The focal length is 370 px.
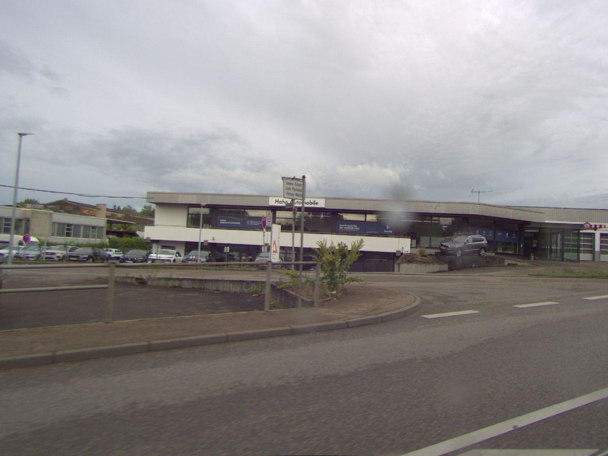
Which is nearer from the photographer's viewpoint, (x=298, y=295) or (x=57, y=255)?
(x=298, y=295)

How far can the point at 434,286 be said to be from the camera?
11.7 metres

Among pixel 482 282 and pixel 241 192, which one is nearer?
pixel 482 282

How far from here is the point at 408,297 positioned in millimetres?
8408

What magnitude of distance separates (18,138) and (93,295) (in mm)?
10297

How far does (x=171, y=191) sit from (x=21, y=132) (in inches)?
775

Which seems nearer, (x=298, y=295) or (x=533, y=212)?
(x=298, y=295)

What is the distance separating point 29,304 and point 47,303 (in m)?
0.38

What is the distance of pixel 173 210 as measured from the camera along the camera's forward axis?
38.6 meters

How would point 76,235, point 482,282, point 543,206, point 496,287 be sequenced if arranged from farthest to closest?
point 76,235, point 543,206, point 482,282, point 496,287

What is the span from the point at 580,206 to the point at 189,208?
42.5m

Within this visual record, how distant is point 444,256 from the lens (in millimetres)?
29552

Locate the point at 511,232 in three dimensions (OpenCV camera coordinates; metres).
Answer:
(20.29, 0.46, 35.88)

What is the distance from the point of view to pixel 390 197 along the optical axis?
33.2 meters

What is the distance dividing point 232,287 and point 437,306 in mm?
7157

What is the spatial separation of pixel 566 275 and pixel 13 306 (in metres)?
19.4

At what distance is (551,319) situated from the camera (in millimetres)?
6712

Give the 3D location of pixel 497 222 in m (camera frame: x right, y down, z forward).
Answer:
(21.89, -0.63, 41.58)

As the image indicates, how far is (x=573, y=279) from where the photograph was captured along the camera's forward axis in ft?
44.9

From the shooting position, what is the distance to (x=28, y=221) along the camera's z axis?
56236 millimetres

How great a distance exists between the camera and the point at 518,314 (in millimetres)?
7065

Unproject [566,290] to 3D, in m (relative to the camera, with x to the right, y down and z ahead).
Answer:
(7.58, 1.74, 10.57)

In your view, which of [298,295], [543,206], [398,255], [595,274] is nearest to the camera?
[298,295]
